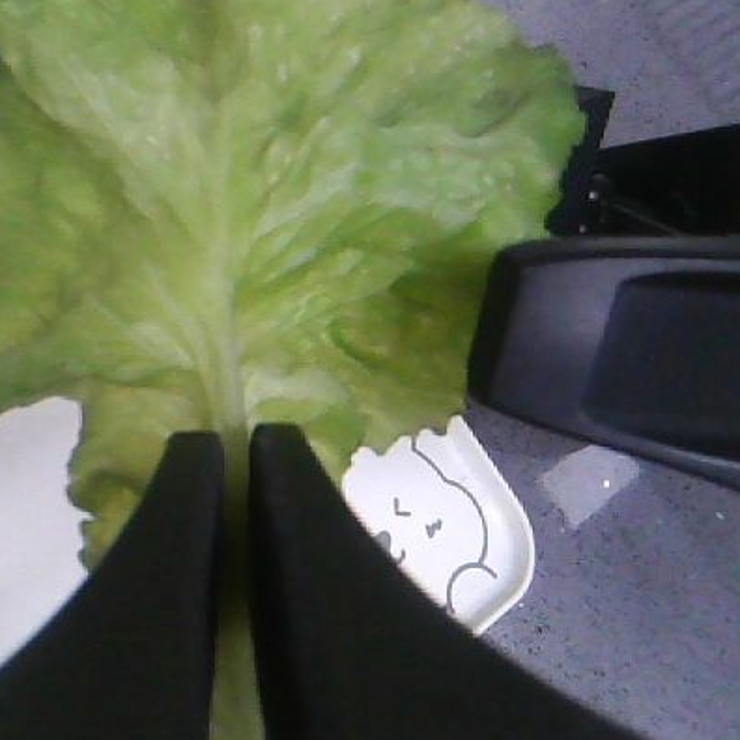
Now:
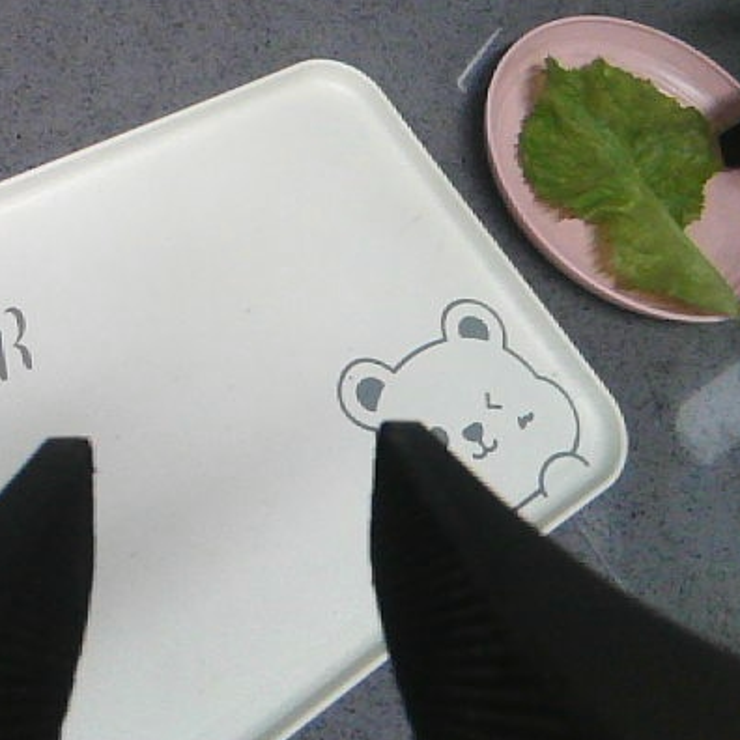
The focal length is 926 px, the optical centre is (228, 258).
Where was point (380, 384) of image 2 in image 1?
hidden
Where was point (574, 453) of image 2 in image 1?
[482, 563]
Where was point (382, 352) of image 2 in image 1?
hidden
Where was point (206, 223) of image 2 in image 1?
hidden
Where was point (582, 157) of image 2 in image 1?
hidden
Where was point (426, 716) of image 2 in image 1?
on the gripper
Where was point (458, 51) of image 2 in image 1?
hidden
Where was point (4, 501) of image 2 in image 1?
on the gripper
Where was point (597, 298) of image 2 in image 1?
hidden
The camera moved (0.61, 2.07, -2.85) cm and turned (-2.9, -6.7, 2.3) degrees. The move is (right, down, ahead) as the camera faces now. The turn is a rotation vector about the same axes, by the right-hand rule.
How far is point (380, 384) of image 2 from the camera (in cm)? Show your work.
Match in image 1: hidden, so can't triangulate
Depth ≈ 44.8 cm
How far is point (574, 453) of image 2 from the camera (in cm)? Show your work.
Match in image 1: (482, 563)
Lens distortion: small
Corrected for the turn = (482, 563) rotated by (2.9, 6.7, -2.3) degrees = (610, 510)
Disparity in y = 510 − 453 = 57 px
Pixels from centre = 510 − 258 = 252 px
Depth = (focal length × move down − pixels from centre × move ahead) ÷ disparity = (926 × 2.07 − 252 × (-2.85)) ÷ 57 = (1916.82 − (-718.2)) ÷ 57 = 2635.02 ÷ 57 = 46.2 cm
